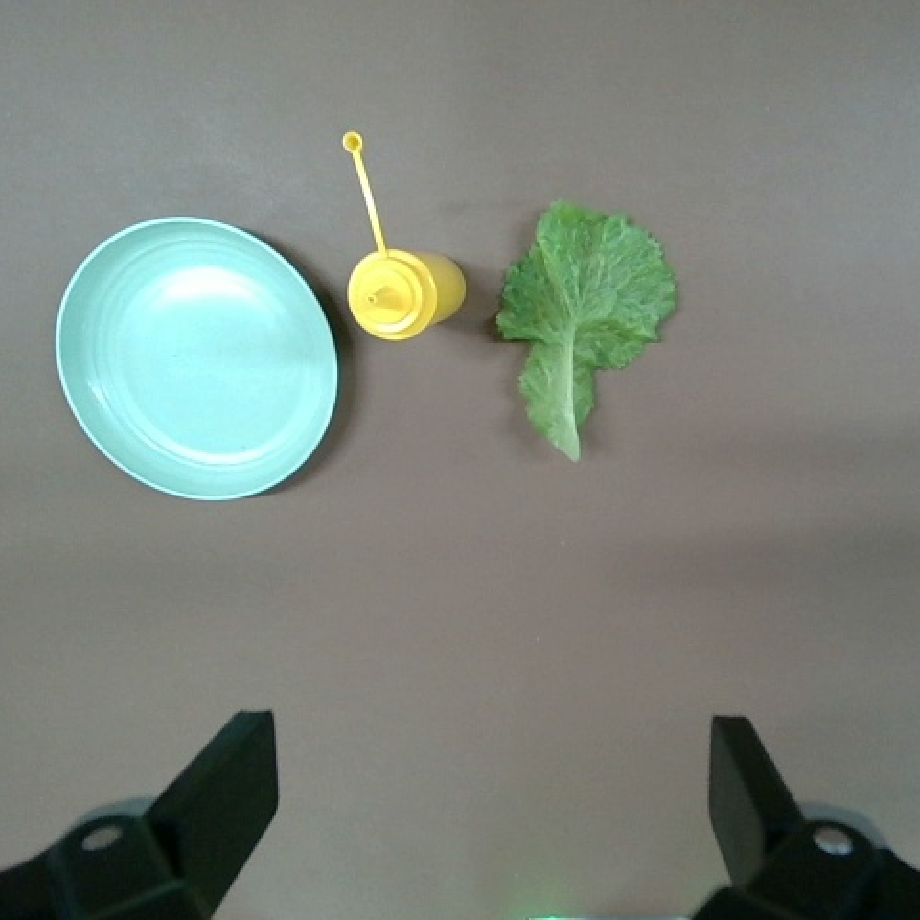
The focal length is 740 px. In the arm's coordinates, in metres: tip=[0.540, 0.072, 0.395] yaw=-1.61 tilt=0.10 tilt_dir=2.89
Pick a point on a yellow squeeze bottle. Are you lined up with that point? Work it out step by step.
Yellow squeeze bottle: pixel (401, 292)
Spot straight below the gripper: (540, 430)
Offset right in the picture: about -0.067 m
Offset up in the picture: about 0.099 m
Picture right, in the arm's axes = (cos(yaw), sin(yaw)) = (cos(-1.61), sin(-1.61)) = (-0.039, -0.999)
Picture up, in the arm's axes = (-sin(yaw), cos(yaw)) = (0.999, -0.039)
Move = offset right * picture right + offset up * picture up = -0.067 * (-0.039, -0.999) + 0.099 * (0.999, -0.039) = (0.102, 0.063) m
Target = tip + move = (0.540, 0.072) + (0.102, 0.063) = (0.642, 0.135) m
Distance to move = sqrt(0.102^2 + 0.063^2) = 0.120 m
Lined up (within 0.02 m)? 0.120 >= 0.02, so no
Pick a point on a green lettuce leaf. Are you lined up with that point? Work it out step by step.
Green lettuce leaf: pixel (589, 296)
Spot straight below the gripper: (540, 430)
Offset right in the picture: about 0.035 m
Offset up in the picture: about 0.097 m
Picture right, in the arm's axes = (cos(yaw), sin(yaw)) = (cos(-1.61), sin(-1.61)) = (-0.039, -0.999)
Picture up, in the arm's axes = (-sin(yaw), cos(yaw)) = (0.999, -0.039)
Move = offset right * picture right + offset up * picture up = 0.035 * (-0.039, -0.999) + 0.097 * (0.999, -0.039) = (0.096, -0.039) m
Target = tip + move = (0.540, 0.072) + (0.096, -0.039) = (0.636, 0.033) m
Distance to move = sqrt(0.096^2 + (-0.039)^2) = 0.104 m
Lined up (within 0.02 m)? 0.104 >= 0.02, so no
